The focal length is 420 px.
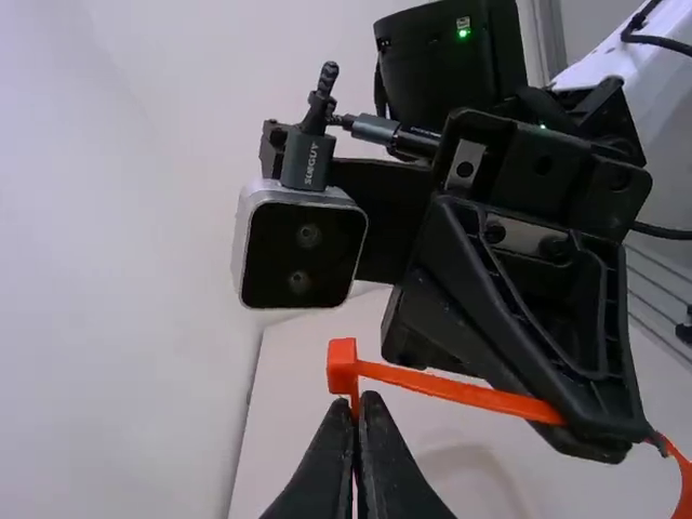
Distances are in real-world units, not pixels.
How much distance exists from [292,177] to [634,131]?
205 millimetres

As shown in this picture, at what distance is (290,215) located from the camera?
13.7 cm

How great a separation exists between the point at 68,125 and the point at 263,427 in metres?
0.572

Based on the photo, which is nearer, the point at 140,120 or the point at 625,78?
the point at 625,78

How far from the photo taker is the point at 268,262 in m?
0.142

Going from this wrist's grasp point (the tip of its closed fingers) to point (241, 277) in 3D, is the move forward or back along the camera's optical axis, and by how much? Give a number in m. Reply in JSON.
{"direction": "forward", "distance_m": 0.046}

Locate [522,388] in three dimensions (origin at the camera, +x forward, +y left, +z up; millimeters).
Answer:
(97, -39, -29)

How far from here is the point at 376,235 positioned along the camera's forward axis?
0.166 m

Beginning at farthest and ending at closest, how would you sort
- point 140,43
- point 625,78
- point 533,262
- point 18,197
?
point 140,43 > point 18,197 > point 625,78 > point 533,262

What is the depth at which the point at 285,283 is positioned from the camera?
148mm

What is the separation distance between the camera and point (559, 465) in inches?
19.94

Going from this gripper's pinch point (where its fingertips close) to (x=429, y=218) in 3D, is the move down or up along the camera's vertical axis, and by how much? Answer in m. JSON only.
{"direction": "up", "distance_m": 0.049}

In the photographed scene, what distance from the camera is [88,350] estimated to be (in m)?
0.497

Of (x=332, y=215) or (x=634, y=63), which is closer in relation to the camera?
(x=332, y=215)

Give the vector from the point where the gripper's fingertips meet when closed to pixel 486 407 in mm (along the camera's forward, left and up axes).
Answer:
(-5, -28, 4)

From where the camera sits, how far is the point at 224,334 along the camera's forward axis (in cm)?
85.4

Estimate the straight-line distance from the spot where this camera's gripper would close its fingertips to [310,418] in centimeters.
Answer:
67.4

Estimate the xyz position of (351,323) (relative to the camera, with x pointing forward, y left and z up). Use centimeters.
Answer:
(94.1, 0.8, -13.4)

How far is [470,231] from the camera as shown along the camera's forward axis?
13.0 cm

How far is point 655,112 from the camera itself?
0.253 m

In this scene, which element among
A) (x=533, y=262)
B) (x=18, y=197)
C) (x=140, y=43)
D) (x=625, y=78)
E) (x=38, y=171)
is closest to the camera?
(x=533, y=262)

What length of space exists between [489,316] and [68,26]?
896 millimetres

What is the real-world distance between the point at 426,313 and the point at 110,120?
31.16 inches

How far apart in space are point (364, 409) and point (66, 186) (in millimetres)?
636

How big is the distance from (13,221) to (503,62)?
1.712ft

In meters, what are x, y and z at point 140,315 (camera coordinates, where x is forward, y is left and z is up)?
(0.615, 0.315, -0.076)

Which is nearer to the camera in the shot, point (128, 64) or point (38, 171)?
point (38, 171)
